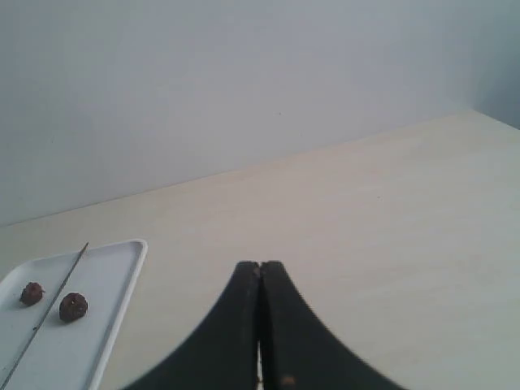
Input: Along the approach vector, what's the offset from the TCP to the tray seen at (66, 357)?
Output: 0.205 metres
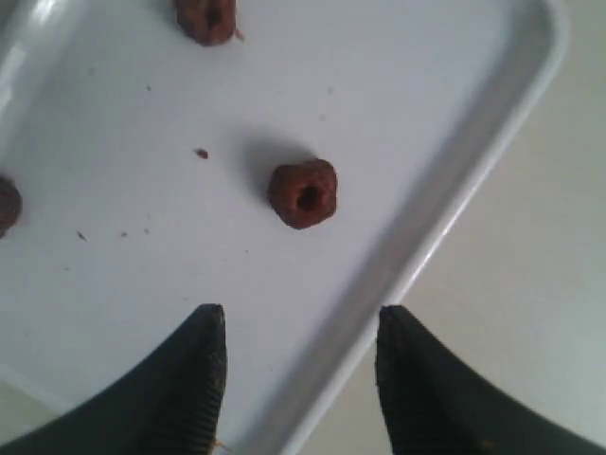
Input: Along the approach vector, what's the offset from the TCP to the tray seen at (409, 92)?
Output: 0.102 metres
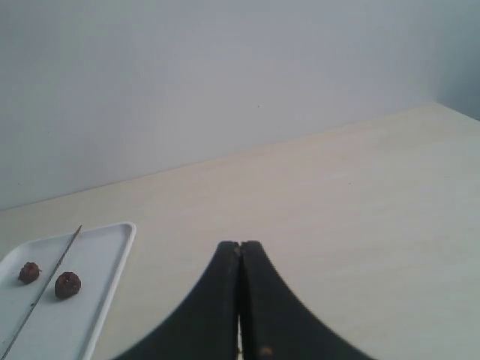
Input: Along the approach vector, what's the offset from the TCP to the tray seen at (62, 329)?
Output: 0.206 metres
